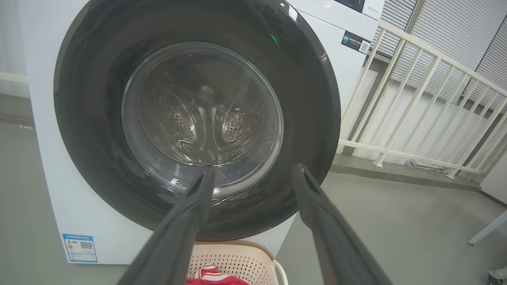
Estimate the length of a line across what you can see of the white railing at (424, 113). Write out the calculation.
Physical size ~ 87.6 cm
Endpoints: (403, 157), (452, 58)
Apparent size = sqrt((452 - 403)**2 + (157 - 58)**2) = 110 px
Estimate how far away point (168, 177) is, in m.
0.446
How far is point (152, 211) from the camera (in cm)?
42.6
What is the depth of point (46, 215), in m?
0.613
